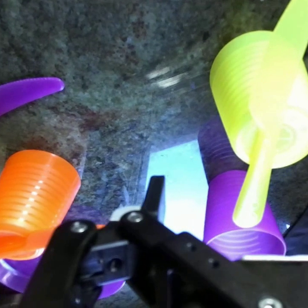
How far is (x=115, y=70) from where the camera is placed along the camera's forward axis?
26.1cm

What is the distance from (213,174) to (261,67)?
6.17 inches

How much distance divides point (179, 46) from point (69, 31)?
83mm

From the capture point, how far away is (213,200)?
11.88 inches

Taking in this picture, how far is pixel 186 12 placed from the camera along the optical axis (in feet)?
0.74

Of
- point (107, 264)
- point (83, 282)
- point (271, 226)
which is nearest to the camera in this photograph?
point (83, 282)

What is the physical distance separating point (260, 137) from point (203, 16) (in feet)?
0.34

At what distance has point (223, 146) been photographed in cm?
30.4

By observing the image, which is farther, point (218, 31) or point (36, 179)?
point (36, 179)

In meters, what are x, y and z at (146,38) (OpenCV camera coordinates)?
(-0.006, -0.088, 0.242)

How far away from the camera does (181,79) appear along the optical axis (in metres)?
0.26

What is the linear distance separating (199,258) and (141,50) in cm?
19.7

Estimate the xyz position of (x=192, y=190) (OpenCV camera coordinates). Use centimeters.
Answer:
(4.4, 4.1, 34.9)

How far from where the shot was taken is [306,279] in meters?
0.08

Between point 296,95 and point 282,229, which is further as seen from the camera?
point 282,229

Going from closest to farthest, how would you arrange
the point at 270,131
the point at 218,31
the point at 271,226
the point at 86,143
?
the point at 270,131, the point at 218,31, the point at 271,226, the point at 86,143

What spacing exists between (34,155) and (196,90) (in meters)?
0.17

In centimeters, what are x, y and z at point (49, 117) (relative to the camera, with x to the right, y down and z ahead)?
(-9.4, -3.3, 29.9)

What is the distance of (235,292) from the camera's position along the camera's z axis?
0.07 meters

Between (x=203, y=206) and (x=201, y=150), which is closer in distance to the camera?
(x=201, y=150)

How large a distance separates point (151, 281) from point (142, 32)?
0.19 metres

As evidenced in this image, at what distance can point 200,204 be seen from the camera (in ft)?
1.20

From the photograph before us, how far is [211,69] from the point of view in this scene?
0.25m
